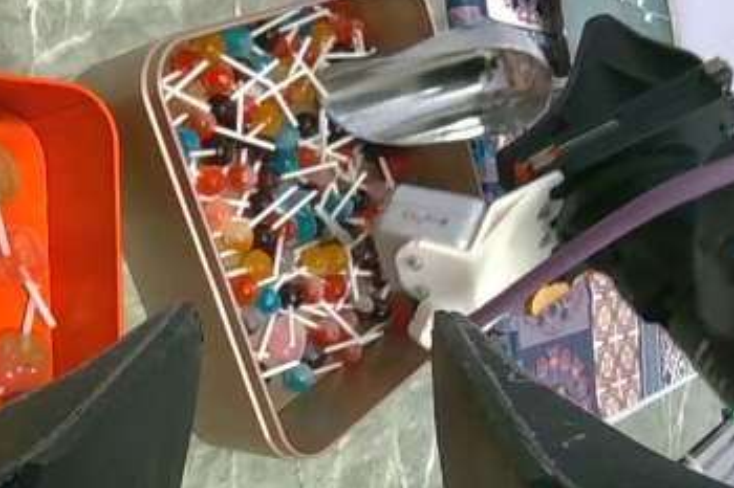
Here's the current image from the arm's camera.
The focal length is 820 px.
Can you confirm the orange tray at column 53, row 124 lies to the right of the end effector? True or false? false
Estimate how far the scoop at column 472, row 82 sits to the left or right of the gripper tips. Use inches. 2.5 in to the right
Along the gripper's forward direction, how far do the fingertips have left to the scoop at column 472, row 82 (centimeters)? ~23.1 cm
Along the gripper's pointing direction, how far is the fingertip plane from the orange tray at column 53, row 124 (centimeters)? ~14.4 cm
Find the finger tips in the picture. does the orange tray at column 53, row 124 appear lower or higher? higher
